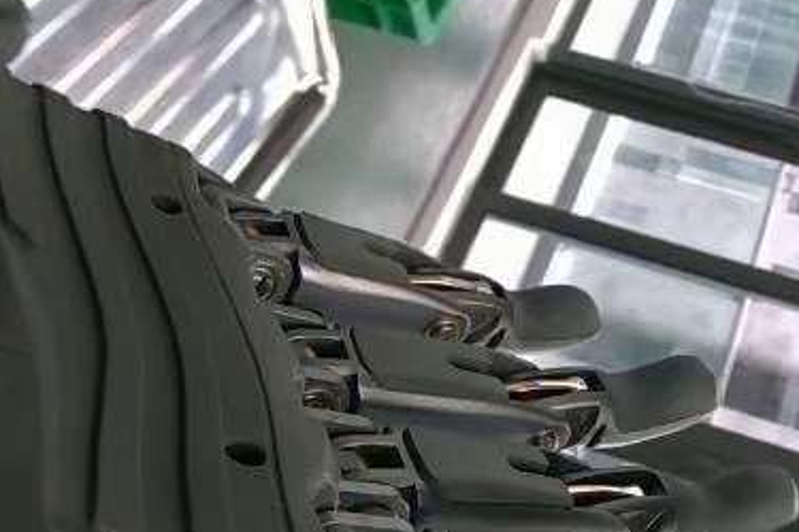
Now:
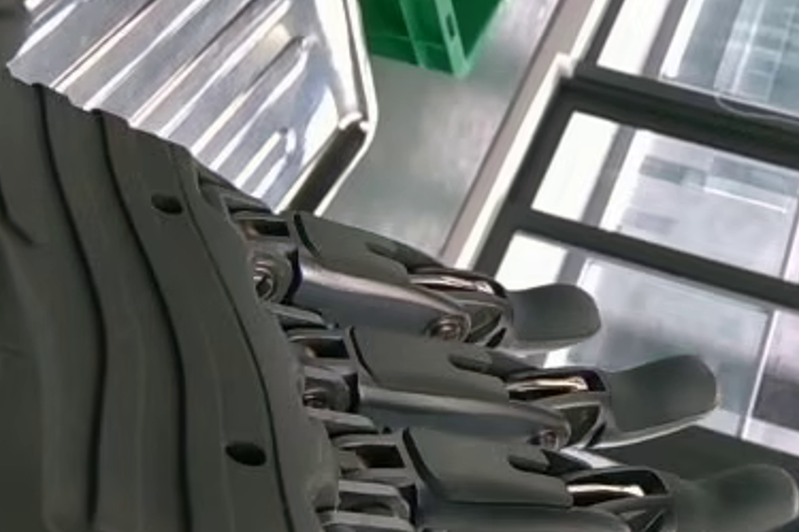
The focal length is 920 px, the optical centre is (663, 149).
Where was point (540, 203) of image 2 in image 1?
[511, 187]
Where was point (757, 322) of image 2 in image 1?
[728, 310]
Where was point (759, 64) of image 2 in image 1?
[735, 55]
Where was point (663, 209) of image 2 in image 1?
[636, 197]
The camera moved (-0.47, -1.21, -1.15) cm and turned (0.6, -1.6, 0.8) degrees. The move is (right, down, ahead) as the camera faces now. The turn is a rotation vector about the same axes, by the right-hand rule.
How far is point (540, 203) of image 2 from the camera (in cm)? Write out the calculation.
In image 1: (511, 187)
Lens distortion: small
Without the rotation = (511, 187) rotated by (-0.6, 1.6, -0.8) degrees = (538, 198)
Shift in y = 198 - 203 = -5 px, too small to triangulate
Depth ≈ 319.9 cm
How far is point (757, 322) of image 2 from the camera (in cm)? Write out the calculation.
In image 1: (728, 310)
Lens distortion: small
Without the rotation = (728, 310) rotated by (-0.6, 1.6, -0.8) degrees = (756, 319)
Shift in y = 319 - 322 = -3 px, too small to triangulate
Depth ≈ 292.1 cm
